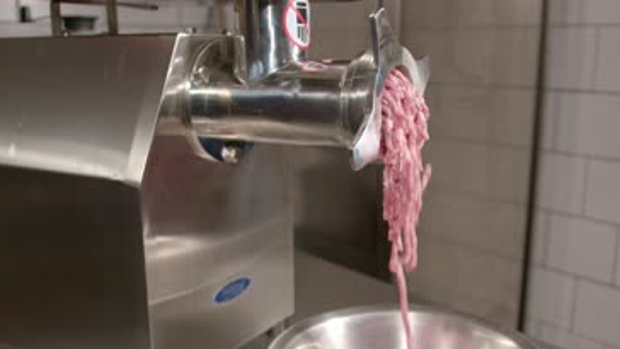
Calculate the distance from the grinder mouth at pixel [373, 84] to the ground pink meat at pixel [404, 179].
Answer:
~140 millimeters
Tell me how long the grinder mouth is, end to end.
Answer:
~148 millimeters
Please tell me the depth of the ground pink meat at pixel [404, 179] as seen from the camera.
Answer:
~941 millimeters
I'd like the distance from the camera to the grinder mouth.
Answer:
~834 millimeters
